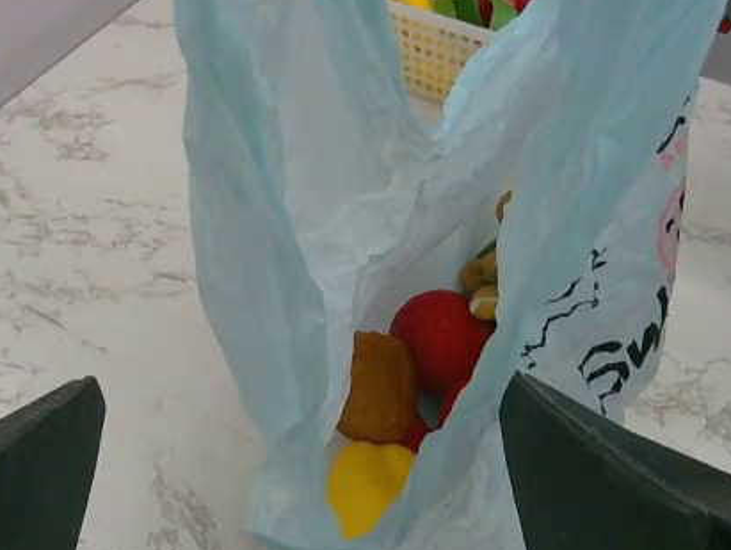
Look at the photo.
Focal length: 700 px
**So how far away from us is point 146,194 in this picture?**
Roughly 573 millimeters.

**Camera-to-point 153,476 range?**
Roughly 426 millimeters.

**How far off is point 185,219 from whoever took this picture?**
Depth: 558 millimeters.

